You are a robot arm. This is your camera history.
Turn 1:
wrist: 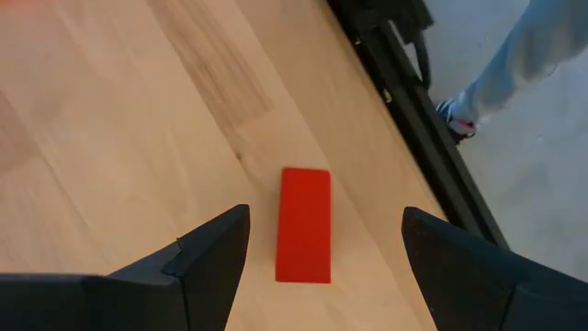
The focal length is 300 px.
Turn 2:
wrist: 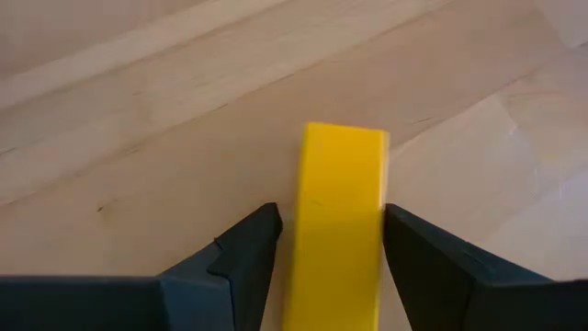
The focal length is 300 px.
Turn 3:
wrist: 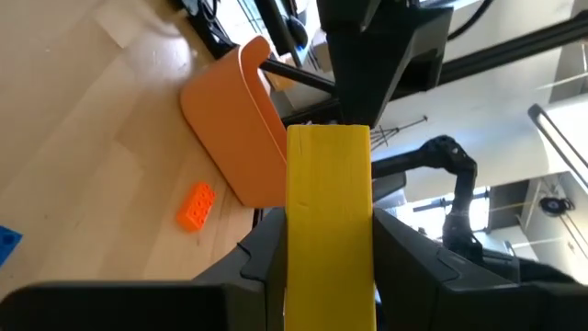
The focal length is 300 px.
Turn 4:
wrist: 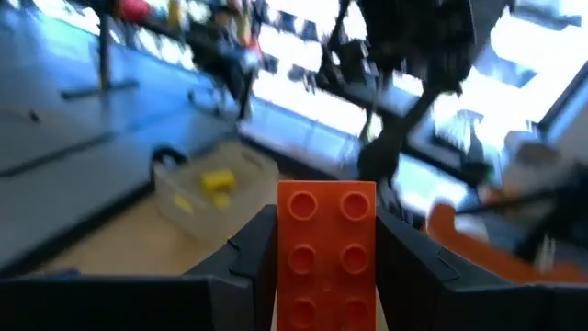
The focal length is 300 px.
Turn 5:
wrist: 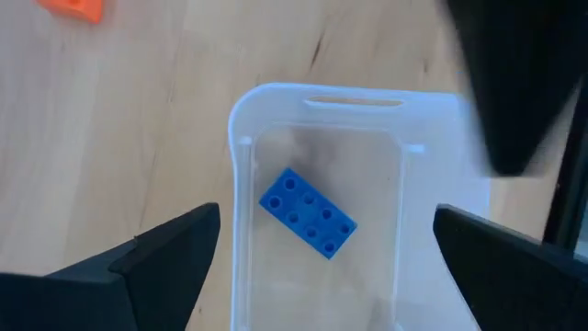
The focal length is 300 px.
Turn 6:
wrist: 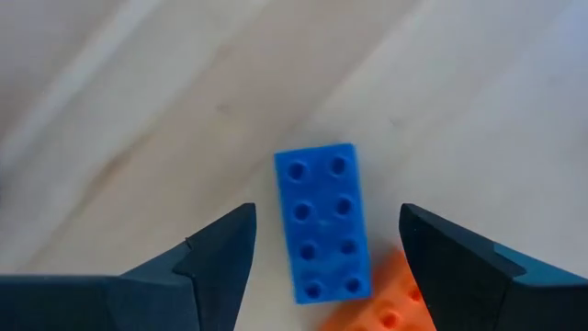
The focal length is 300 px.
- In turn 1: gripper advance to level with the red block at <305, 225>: 6 centimetres
